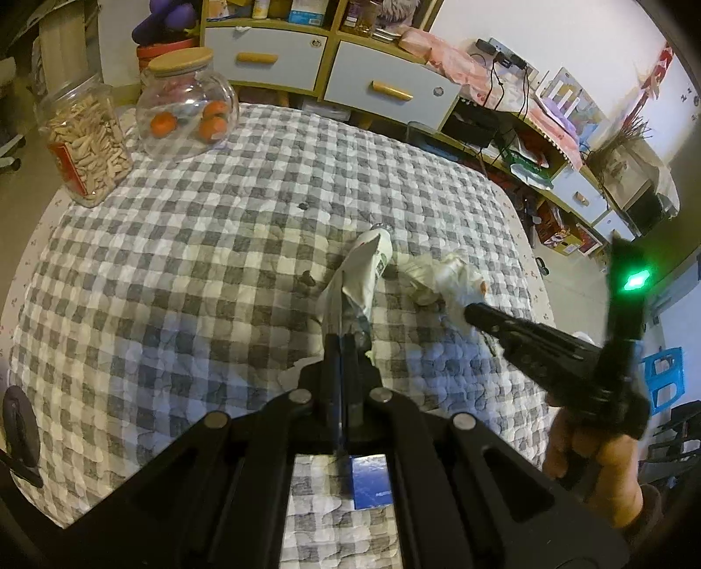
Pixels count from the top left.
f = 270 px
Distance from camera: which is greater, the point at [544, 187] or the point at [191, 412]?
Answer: point at [544, 187]
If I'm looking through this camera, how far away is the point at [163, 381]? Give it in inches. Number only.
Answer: 6.4
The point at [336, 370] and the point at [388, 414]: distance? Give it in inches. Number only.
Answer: 1.1
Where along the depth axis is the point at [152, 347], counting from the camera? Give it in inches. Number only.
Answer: 6.8
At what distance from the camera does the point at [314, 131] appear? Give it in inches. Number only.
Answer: 13.9
